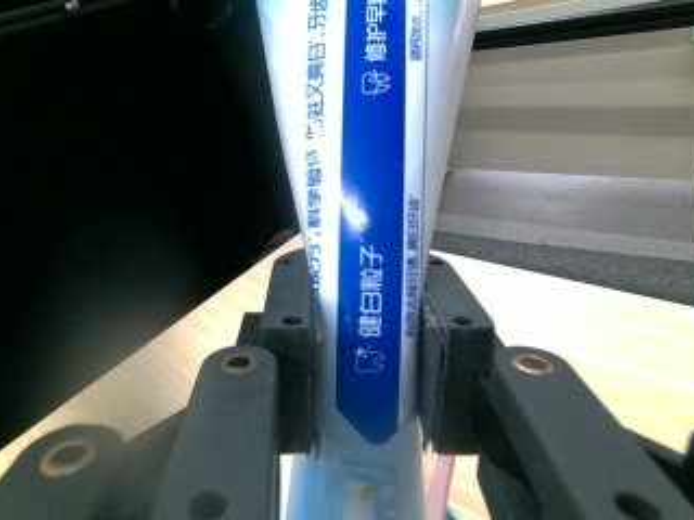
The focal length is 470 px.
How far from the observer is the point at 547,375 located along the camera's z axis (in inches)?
2.82

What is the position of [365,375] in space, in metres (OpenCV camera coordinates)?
(0.003, 0.022, 0.089)

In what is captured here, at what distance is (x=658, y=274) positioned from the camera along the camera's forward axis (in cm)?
136.7

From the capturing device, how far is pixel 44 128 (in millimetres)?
1002

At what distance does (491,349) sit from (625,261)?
1587 millimetres

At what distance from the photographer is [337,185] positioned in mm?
85

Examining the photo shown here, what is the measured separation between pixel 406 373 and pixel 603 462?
1.55 inches

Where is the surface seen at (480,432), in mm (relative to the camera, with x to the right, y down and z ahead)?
(22, 29, 81)

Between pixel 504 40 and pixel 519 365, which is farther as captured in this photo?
pixel 504 40

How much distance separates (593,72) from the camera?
3.935ft

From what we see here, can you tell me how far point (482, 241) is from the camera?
173.0 cm

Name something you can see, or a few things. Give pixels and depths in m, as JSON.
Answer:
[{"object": "tube", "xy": [367, 269], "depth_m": 0.087}]

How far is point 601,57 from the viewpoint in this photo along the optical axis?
3.844 ft

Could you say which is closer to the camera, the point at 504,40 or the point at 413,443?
the point at 413,443

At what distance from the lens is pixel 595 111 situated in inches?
49.14

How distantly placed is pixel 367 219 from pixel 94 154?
1198mm

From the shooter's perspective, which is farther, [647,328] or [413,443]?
[647,328]

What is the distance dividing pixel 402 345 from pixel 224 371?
0.113 feet
